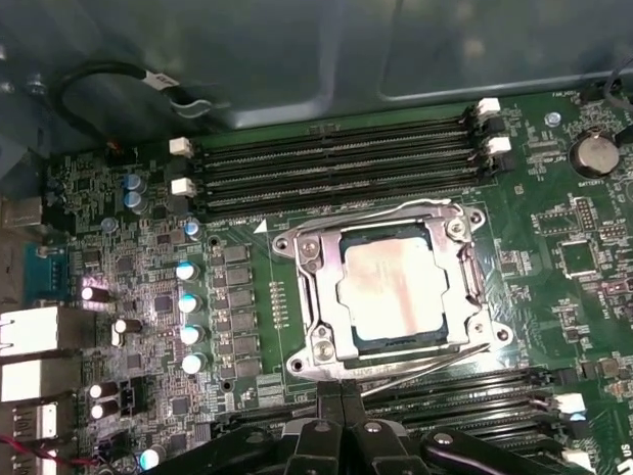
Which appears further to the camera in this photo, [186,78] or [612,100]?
[612,100]

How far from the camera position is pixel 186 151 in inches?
7.36

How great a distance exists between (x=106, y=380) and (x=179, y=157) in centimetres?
10.6

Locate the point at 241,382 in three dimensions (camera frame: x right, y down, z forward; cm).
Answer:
(-3.3, 6.4, 17.9)

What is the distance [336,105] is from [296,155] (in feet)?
0.107

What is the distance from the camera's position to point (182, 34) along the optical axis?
146 millimetres

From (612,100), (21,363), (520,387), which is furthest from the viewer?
(612,100)

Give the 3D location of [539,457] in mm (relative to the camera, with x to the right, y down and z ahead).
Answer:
(91, 90, 163)

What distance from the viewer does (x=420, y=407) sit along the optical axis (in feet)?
0.573

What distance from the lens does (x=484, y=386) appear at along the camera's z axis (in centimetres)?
17.6

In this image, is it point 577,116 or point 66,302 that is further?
point 577,116

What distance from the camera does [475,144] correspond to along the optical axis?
0.198 m

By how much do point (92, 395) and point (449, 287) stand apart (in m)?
0.160

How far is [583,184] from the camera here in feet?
0.662

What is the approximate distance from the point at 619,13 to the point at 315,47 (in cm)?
12.5

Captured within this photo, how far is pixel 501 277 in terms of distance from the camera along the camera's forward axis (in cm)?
19.0

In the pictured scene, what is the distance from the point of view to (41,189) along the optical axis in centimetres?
19.5
